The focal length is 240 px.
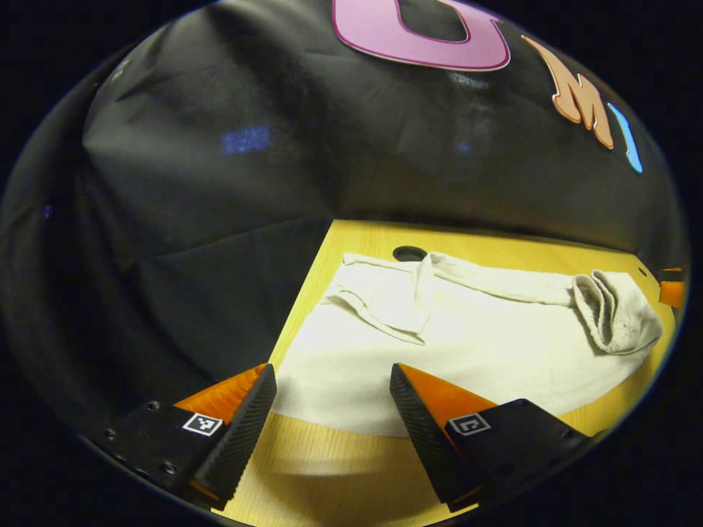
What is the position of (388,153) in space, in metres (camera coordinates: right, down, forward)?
(0.066, -0.215, 0.360)

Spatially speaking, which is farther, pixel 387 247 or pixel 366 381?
pixel 387 247

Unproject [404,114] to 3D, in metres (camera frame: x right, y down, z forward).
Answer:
(0.091, -0.276, 0.304)

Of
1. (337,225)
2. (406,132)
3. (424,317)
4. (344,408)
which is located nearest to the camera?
(344,408)

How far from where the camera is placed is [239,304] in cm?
46.2

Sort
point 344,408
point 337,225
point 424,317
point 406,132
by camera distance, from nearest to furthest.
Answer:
1. point 344,408
2. point 424,317
3. point 406,132
4. point 337,225

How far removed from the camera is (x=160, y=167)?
287 mm

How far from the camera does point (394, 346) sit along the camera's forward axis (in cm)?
19.8

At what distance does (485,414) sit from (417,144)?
0.411 metres

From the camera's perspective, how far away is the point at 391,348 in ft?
0.644

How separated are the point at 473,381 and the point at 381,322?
0.361ft

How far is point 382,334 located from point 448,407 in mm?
132

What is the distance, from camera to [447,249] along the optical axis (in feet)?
1.241

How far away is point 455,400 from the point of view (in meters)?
0.086

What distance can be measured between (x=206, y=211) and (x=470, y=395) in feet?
1.576

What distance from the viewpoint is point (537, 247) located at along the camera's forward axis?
392 mm

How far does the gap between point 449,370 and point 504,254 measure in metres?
0.303

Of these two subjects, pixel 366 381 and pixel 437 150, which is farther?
pixel 437 150

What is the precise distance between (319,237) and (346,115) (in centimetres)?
28.1

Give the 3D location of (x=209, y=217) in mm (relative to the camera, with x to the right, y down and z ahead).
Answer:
(-273, -103, 385)

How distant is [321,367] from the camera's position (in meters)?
0.179

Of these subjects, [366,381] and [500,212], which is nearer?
[366,381]

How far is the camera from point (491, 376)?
0.156 m
